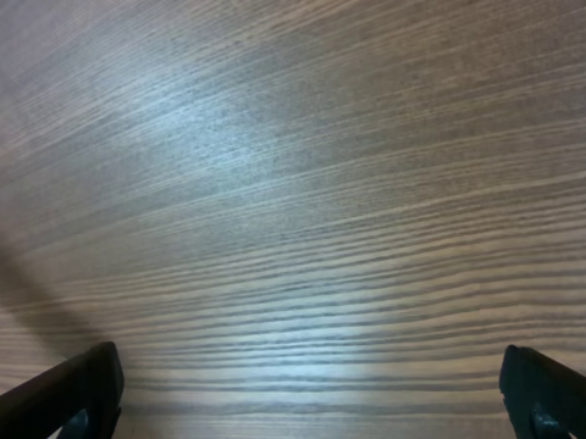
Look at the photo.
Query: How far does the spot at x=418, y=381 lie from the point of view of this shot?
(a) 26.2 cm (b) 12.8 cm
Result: a
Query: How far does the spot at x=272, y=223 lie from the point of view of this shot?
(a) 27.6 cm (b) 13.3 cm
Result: a
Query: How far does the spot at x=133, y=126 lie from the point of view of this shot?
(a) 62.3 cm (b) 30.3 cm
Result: b
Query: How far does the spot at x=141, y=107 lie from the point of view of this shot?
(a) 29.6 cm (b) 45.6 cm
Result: a
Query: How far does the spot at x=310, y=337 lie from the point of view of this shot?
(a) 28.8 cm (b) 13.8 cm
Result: a
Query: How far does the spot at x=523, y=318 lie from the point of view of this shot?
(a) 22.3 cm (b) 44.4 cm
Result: a
